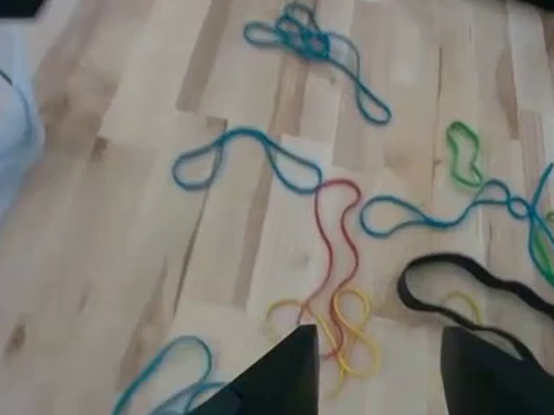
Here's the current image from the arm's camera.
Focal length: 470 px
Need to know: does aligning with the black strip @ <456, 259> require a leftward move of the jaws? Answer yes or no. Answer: No
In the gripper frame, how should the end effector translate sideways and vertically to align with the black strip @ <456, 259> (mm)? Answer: Right: 80 millimeters, down: 66 millimeters
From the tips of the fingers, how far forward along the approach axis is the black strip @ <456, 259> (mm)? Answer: 249 millimeters
